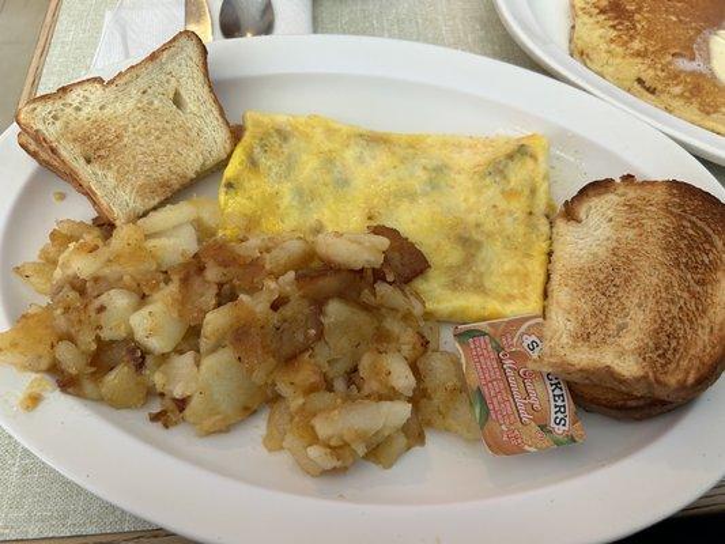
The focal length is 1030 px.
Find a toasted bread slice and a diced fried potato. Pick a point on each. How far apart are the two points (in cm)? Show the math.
Toasted bread slice: pixel (133, 129), depth ≈ 44.9 cm
Diced fried potato: pixel (361, 423), depth ≈ 35.8 cm
Gap across the image ≈ 15.2 cm
Depth gap = 44.9 − 35.8 = 9.1 cm
Total distance = √(gap across the image² + depth gap²) = √(15.2² + 9.1²) = 17.7 cm
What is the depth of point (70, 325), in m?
0.37
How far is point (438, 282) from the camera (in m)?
0.42
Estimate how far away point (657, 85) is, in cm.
50.6
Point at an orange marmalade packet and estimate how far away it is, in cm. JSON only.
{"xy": [514, 388], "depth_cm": 37.9}
